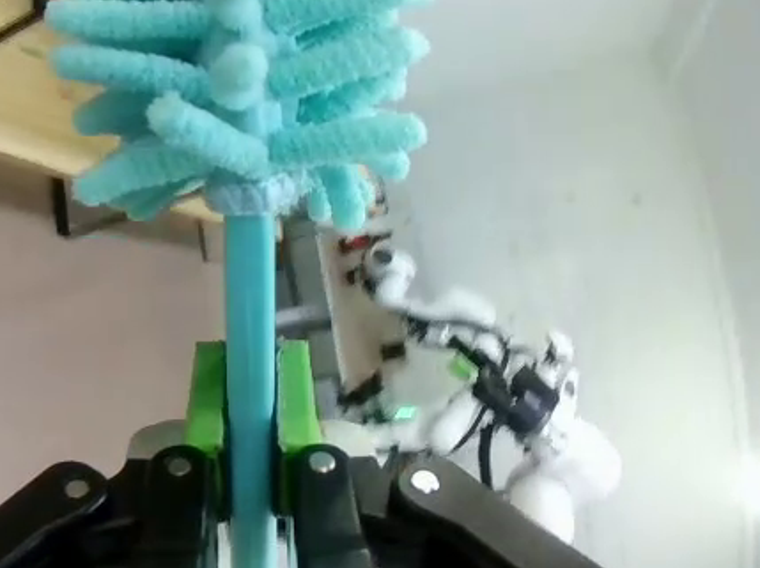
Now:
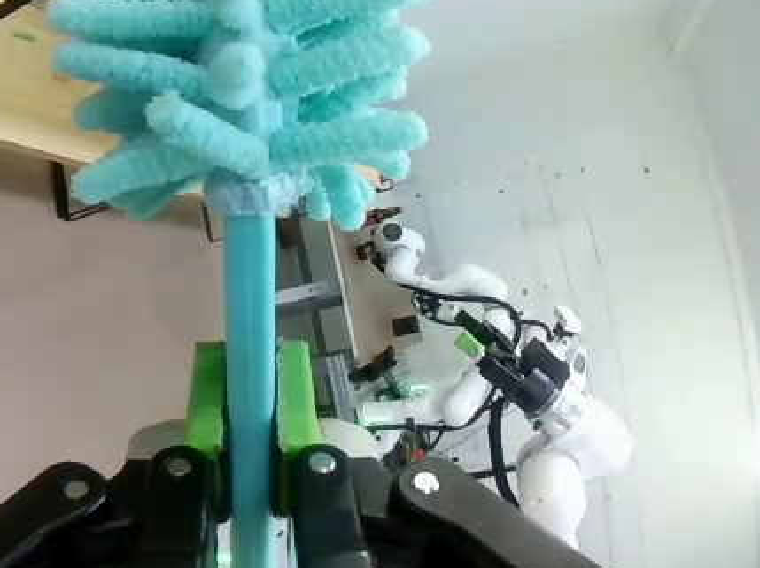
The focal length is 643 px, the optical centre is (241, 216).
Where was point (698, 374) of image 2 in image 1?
[685, 401]
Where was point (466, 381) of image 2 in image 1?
[453, 407]
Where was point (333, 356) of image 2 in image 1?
[321, 380]
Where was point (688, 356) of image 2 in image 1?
[675, 383]
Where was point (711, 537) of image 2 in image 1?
[696, 562]
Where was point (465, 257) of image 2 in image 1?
[454, 283]
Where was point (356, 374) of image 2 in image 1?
[344, 398]
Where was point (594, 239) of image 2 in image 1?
[583, 266]
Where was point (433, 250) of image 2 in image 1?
[422, 276]
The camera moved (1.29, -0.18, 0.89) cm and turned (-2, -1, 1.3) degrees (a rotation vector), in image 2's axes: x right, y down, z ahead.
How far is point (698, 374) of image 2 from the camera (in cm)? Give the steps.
In image 1: (685, 401)
Lens distortion: too large to triangulate
Estimated depth ≈ 289.8 cm
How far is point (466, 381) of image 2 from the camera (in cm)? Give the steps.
In image 1: (453, 407)
Lens distortion: too large to triangulate
Estimated depth ≈ 206.1 cm
